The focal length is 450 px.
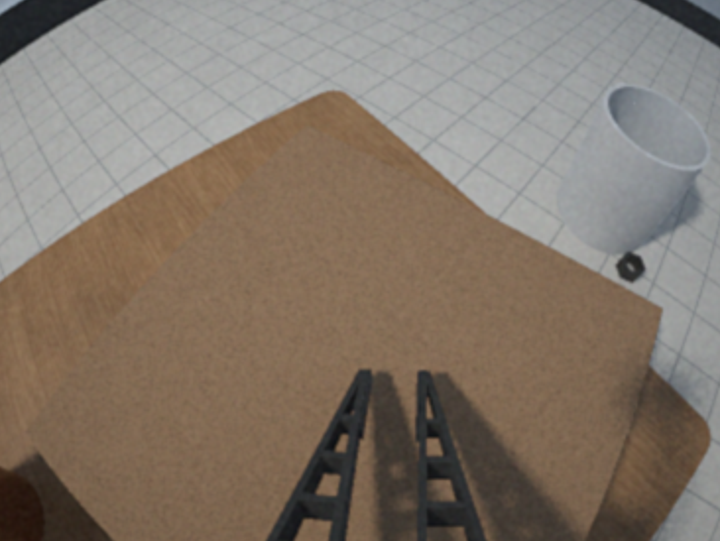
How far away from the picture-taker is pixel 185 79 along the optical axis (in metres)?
0.39

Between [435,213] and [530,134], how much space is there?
0.641 feet

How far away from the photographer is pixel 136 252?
11.50 inches

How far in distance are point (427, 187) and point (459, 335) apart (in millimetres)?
81

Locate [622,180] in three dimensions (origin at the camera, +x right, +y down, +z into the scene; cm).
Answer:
(16.0, -5.4, 23.5)

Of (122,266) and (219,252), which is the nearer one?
(219,252)

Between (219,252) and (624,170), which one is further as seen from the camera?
(624,170)

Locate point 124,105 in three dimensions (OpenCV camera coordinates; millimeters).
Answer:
(-237, -155, 378)

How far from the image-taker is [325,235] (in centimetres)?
21.0

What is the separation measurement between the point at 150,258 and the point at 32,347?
0.11 m

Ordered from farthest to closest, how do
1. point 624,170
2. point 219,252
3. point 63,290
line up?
1. point 63,290
2. point 624,170
3. point 219,252

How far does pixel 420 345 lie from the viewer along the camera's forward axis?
18.2cm

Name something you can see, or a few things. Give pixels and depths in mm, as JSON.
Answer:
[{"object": "box", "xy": [280, 357], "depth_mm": 180}, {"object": "mug", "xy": [626, 178], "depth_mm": 232}, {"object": "nut", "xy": [634, 264], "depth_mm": 281}]

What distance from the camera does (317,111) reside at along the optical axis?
1.188 ft

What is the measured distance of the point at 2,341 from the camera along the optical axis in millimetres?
255

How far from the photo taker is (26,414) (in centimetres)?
23.1

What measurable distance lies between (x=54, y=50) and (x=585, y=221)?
0.65 metres

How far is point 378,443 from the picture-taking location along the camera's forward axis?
16.2 cm
